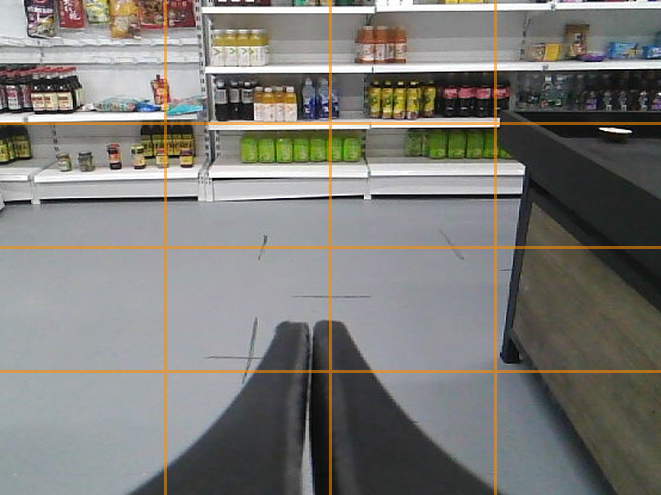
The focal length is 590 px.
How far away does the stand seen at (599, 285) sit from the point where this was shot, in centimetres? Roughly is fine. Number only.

125

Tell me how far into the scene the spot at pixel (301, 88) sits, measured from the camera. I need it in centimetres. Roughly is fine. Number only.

330

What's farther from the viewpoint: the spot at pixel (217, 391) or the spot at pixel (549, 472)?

spot at pixel (217, 391)

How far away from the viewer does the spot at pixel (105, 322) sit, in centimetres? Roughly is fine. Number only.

200

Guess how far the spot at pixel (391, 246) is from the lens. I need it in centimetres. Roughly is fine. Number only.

265

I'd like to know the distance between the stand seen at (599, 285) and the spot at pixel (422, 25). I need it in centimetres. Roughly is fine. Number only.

241

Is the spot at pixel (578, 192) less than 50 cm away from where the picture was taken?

Nope

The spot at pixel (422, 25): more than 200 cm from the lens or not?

Yep

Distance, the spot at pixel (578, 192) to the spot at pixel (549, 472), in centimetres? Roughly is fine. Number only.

66

